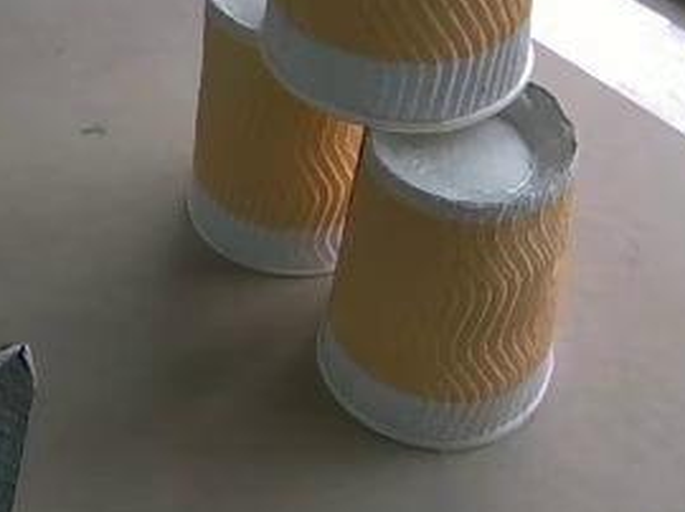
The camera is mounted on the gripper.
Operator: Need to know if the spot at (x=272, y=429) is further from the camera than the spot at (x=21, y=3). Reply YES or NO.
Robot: NO.
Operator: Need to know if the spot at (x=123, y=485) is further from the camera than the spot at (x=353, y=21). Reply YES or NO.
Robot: YES.
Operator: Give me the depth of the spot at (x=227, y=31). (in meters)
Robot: I'd estimate 0.287 m.
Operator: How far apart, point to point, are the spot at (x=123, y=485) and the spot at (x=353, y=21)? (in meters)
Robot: Straight line: 0.137 m.
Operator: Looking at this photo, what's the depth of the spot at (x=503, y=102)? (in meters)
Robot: Close to 0.250 m.
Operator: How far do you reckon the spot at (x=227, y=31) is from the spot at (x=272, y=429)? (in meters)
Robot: 0.115 m or so.
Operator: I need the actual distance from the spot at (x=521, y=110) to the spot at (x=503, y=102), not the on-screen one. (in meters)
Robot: Just about 0.008 m.
